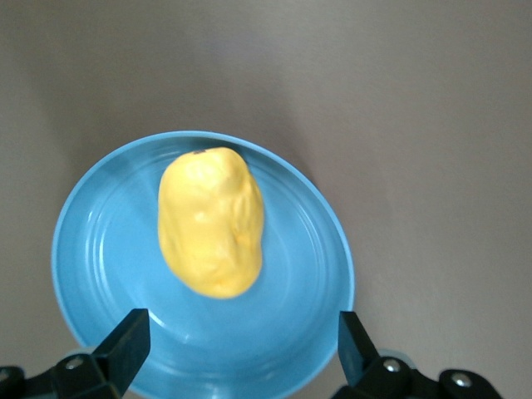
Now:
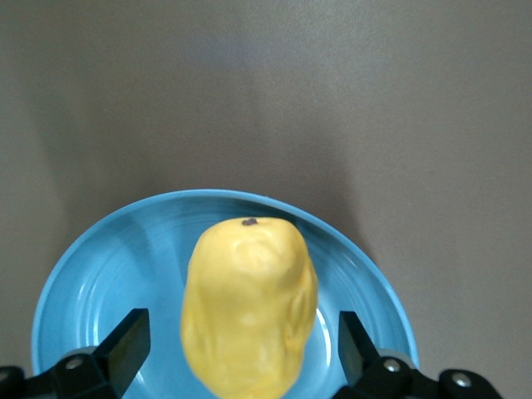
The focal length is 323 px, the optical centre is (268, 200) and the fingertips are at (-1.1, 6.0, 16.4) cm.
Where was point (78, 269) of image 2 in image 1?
[84, 205]
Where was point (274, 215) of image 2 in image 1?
[222, 145]
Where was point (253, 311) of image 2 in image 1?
[204, 211]
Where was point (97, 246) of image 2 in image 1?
[97, 186]
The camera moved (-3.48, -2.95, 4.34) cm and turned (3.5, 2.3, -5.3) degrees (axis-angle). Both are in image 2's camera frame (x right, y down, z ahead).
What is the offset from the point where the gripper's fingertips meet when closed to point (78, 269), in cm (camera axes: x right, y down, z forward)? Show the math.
Same point in image 1: (84, 205)
Lens distortion: small
Without the rotation = (84, 205) rotated by (-3.5, -2.3, 5.3) degrees = (66, 207)
Shift in y = 207 - 269 = -62 px
Pixels from centre = 207 - 200 = 7 px
Depth = (focal length * move down - pixels from centre * move ahead) / shift = (323 * (-2.95) - 7 * 4.34) / (-62) = (-952.85 - 30.38) / (-62) = -983.23 / (-62) = 15.9 cm
Right of the camera = (x - centre x) * depth / focal length = (78 - 268) * 15.9 / 323 = -9.4 cm
Down from the camera = (y - centre y) * depth / focal length = (269 - 200) * 15.9 / 323 = 3.4 cm
Offset = (right, down, depth) - fingertips = (-9.4, 3.4, 15.9) - (-1.1, 6.0, 16.4) = (-8.3, -2.6, -0.5) cm
Between the fingers? no
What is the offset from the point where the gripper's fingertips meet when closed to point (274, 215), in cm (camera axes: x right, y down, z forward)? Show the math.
Same point in image 1: (222, 145)
Lens distortion: small
Without the rotation = (222, 145) rotated by (-3.5, -2.3, 5.3) degrees = (214, 160)
Shift in x = 214 - 274 = -60 px
Pixels from centre = 214 - 268 = -54 px
Depth = (focal length * move right - pixels from centre * move ahead) / shift = (323 * (-3.48) - (-54) * 4.34) / (-60) = (-1124.04 - (-234.36)) / (-60) = -889.68 / (-60) = 14.8 cm
Right of the camera = (x - centre x) * depth / focal length = (274 - 268) * 14.8 / 323 = 0.3 cm
Down from the camera = (y - centre y) * depth / focal length = (215 - 200) * 14.8 / 323 = 0.7 cm
Offset = (right, down, depth) - fingertips = (0.3, 0.7, 14.8) - (-1.1, 6.0, 16.4) = (1.4, -5.3, -1.6) cm
Between the fingers? no
